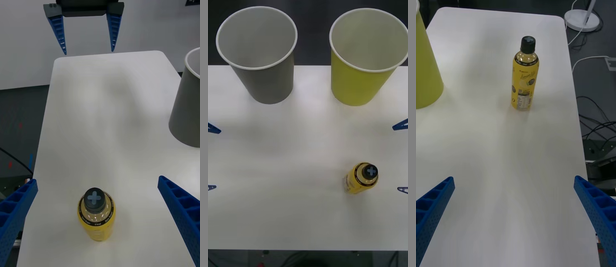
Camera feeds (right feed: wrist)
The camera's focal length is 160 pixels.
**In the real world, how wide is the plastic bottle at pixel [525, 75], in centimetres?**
Roughly 5.7 cm.

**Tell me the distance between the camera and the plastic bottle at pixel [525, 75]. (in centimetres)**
Roughly 36.2 cm.

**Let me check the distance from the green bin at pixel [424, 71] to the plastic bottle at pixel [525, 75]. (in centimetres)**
Roughly 25.9 cm.

